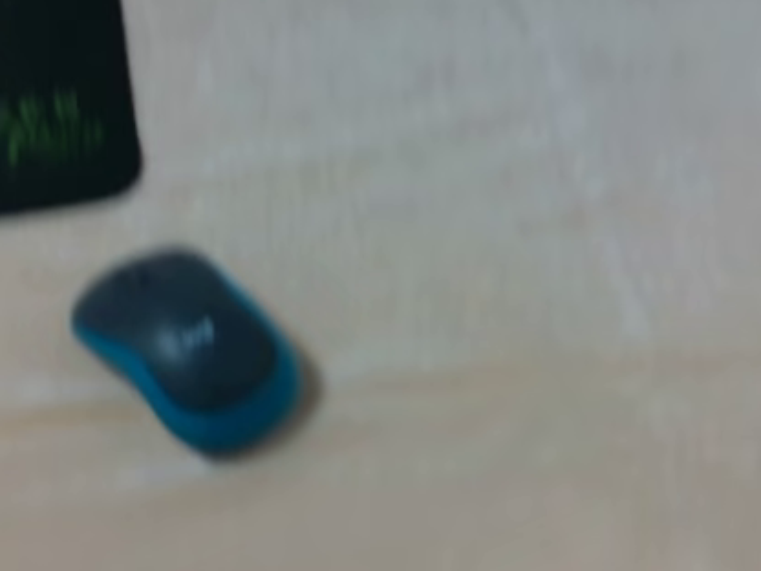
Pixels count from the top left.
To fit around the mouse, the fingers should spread 0.05 m.
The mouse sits 0.38 m from the camera.
